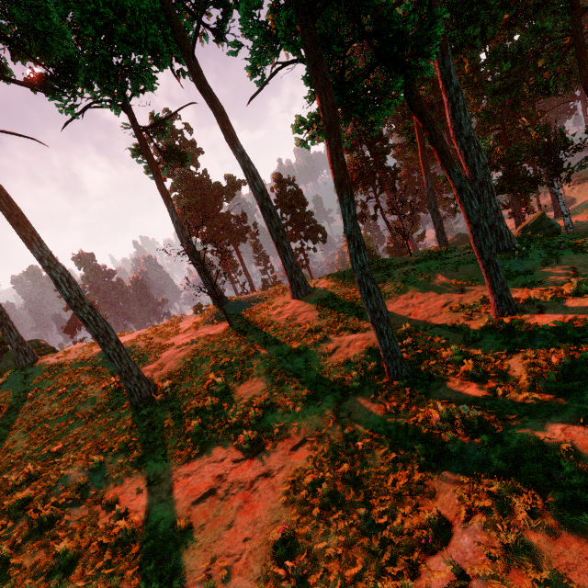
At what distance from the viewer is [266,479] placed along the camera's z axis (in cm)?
805

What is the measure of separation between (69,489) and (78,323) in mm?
72196

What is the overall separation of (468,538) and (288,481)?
14.4 ft

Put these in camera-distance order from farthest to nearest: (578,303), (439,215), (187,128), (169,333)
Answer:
(187,128) → (439,215) → (169,333) → (578,303)

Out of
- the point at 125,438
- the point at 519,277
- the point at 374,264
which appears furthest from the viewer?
the point at 374,264

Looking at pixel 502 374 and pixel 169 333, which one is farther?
pixel 169 333

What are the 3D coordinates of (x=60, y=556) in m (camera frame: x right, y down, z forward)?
(-5.40, 6.06, 6.79)

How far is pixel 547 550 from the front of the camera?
395cm

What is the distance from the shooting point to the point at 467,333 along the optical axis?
10.9 meters

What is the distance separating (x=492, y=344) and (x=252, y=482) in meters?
8.70

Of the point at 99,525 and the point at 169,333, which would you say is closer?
the point at 99,525

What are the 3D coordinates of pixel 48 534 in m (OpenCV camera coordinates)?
(-6.41, 6.26, 7.66)

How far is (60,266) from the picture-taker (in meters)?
11.5

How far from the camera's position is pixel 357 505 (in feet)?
21.3

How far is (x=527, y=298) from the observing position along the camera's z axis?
1130 cm

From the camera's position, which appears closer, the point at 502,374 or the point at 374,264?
the point at 502,374

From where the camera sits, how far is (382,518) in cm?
606

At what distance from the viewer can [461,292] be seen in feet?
47.5

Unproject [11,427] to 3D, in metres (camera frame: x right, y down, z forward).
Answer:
(-12.96, 6.13, 13.48)

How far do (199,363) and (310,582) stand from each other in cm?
1036

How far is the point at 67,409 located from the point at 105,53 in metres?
18.1

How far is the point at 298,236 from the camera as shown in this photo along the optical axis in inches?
1839

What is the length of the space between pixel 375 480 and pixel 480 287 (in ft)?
37.5
